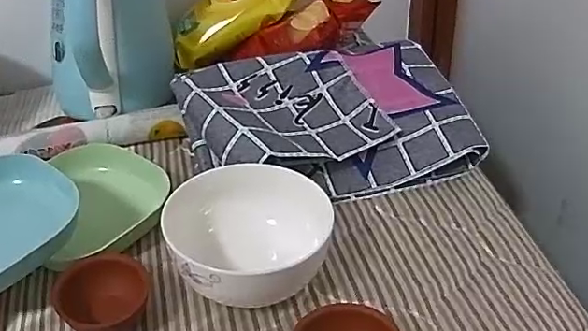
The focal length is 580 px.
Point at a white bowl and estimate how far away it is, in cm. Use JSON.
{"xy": [248, 232], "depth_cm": 44.5}
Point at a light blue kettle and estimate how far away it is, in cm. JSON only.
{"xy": [107, 13], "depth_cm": 53.5}
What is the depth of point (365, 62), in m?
0.58
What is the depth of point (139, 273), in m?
0.40
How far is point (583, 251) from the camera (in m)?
0.58
